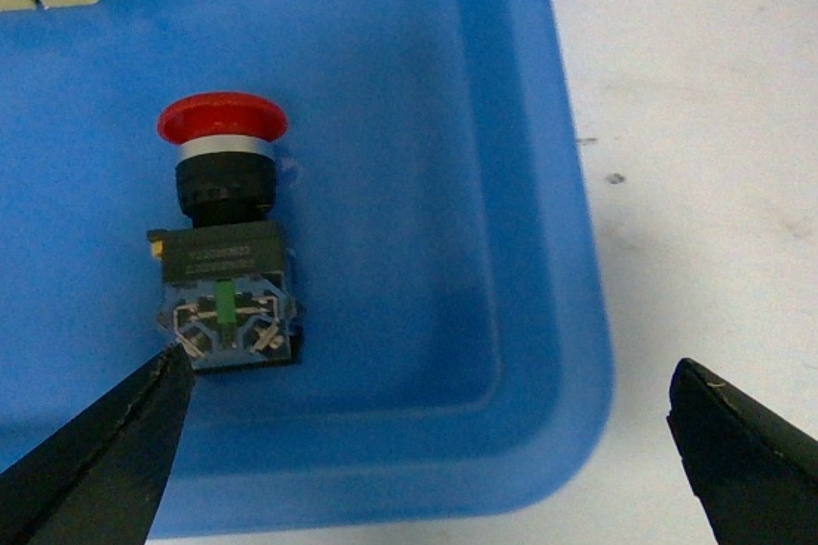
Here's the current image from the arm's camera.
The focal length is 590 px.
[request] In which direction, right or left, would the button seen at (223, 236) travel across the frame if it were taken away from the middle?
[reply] Left
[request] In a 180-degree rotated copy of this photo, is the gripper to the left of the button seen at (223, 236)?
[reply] Yes
